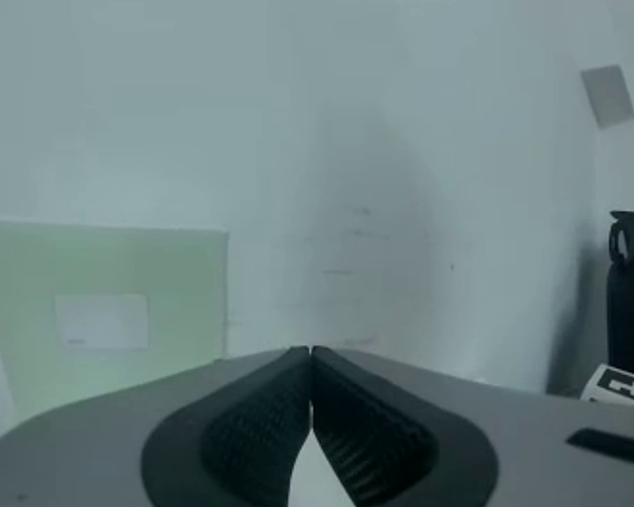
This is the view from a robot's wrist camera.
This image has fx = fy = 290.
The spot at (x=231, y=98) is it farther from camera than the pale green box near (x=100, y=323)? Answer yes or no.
yes
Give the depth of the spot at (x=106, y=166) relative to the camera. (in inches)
about 10.8 in
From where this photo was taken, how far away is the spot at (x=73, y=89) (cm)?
about 23.9 cm
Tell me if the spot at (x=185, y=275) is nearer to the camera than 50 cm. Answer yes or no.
yes
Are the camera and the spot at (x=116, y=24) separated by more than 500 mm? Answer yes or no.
no
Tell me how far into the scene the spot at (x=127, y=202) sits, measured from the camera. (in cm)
about 29.1 cm
